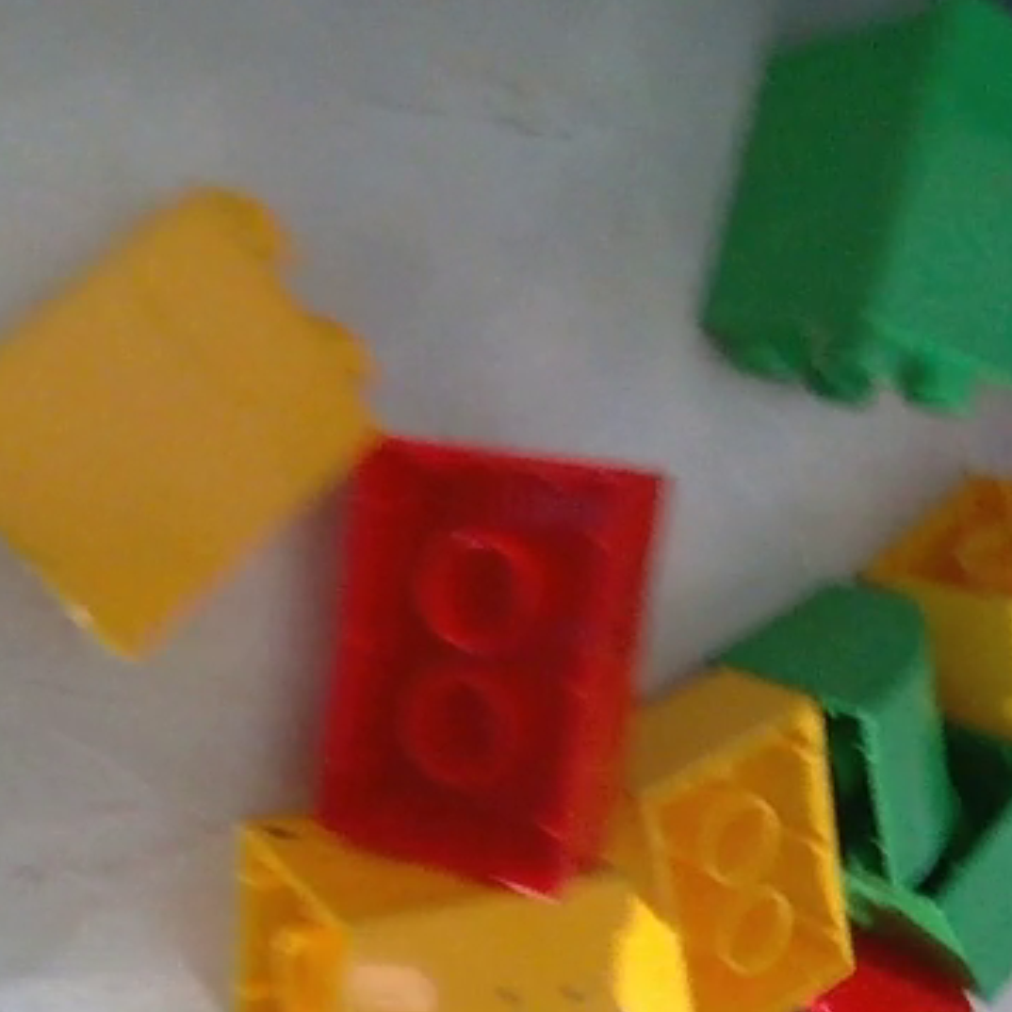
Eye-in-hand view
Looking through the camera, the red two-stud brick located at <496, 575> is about five inches away.
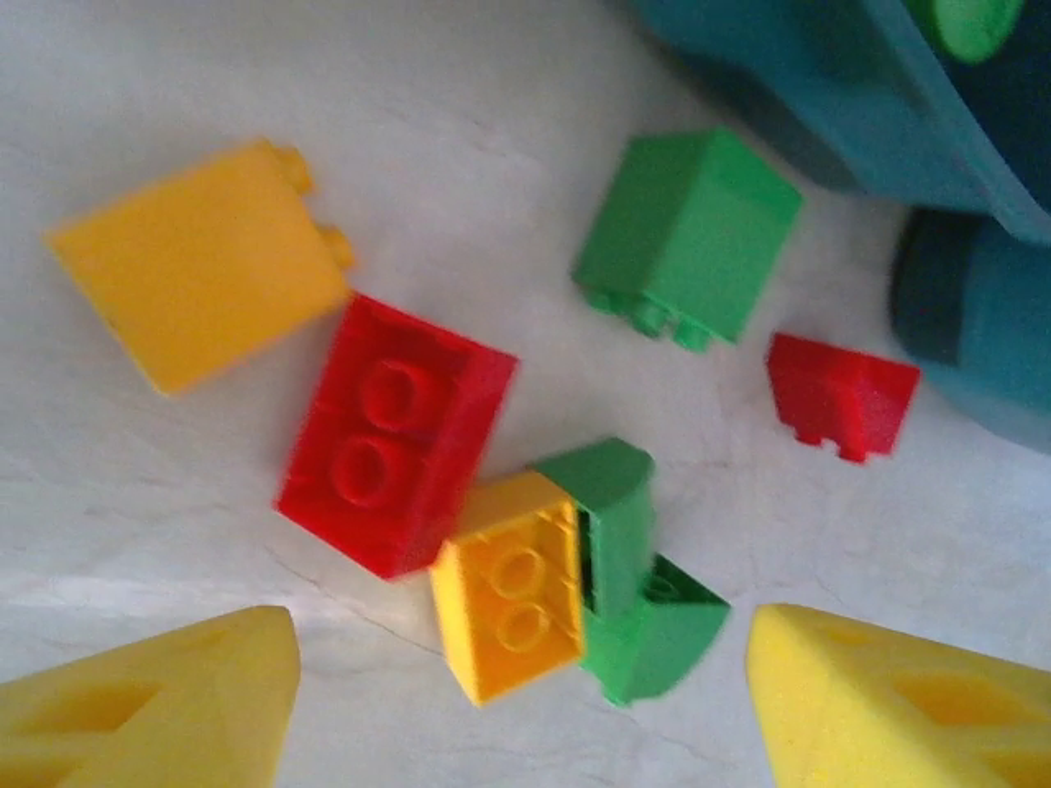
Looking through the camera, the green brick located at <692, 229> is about five inches away.
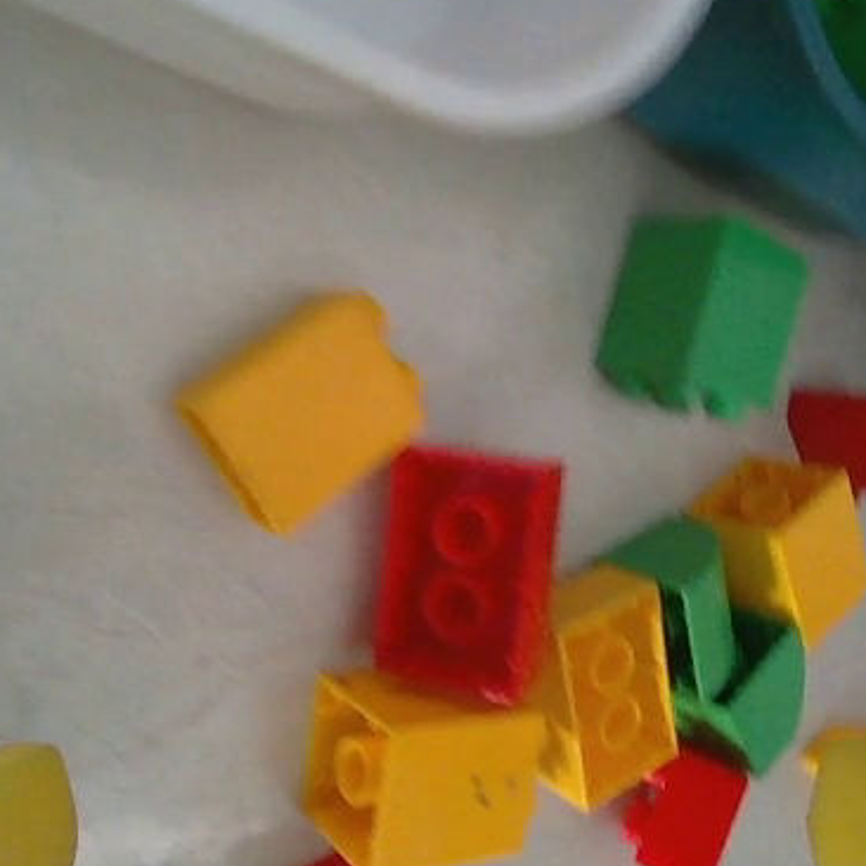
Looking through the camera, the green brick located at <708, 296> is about eight inches away.
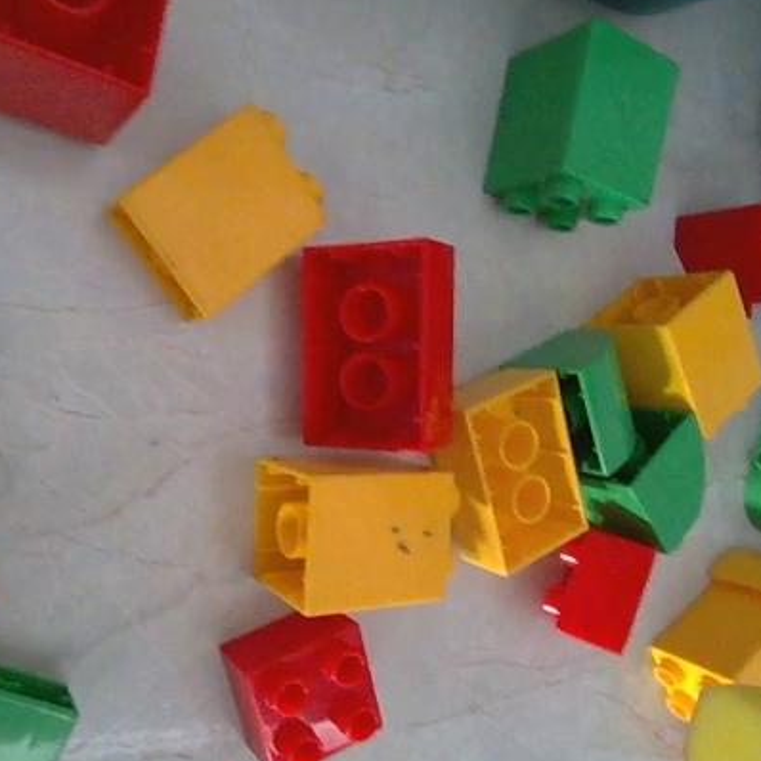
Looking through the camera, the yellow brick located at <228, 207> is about six inches away.
